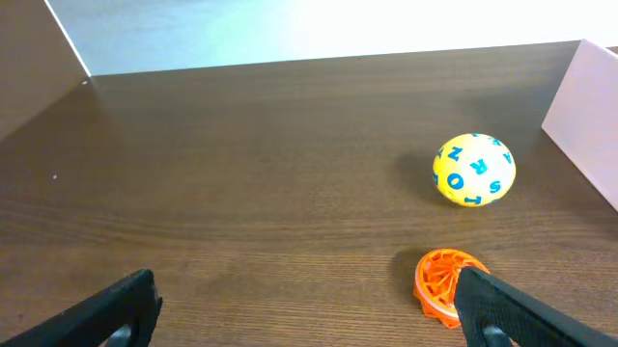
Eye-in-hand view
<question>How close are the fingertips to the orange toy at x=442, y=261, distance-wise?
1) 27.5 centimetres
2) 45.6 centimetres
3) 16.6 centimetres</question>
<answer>3)</answer>
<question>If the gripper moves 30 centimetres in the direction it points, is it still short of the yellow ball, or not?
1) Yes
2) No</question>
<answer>2)</answer>
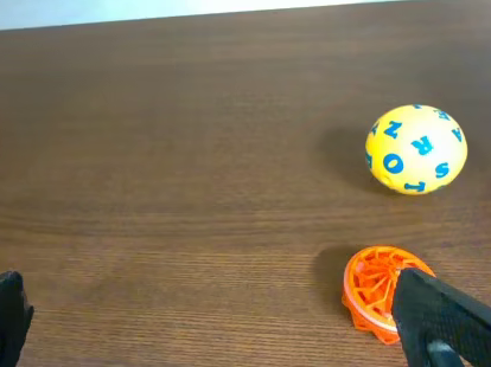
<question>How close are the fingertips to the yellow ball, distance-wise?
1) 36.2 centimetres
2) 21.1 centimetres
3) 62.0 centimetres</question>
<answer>2)</answer>
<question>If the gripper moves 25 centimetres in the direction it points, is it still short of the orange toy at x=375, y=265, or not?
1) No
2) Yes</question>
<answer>1)</answer>
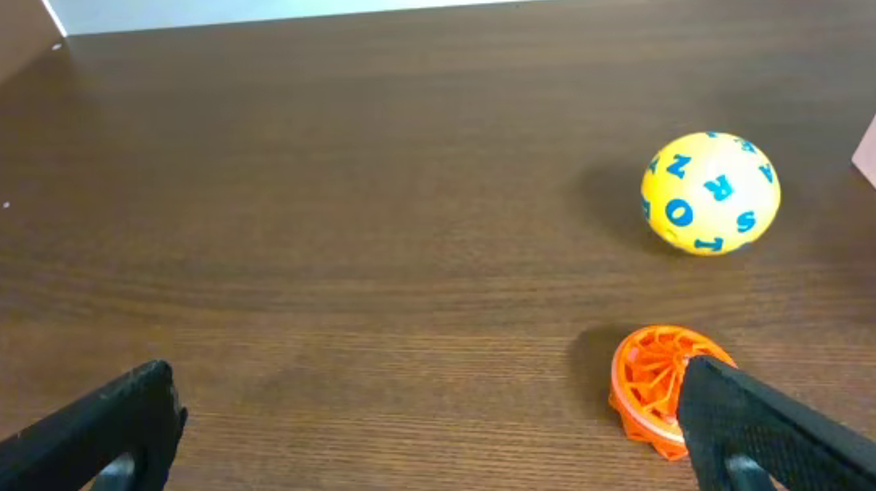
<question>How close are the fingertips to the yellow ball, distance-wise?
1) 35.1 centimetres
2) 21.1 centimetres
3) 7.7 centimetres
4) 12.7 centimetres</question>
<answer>2)</answer>
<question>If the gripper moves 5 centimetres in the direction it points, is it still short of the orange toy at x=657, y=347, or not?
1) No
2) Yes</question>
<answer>2)</answer>
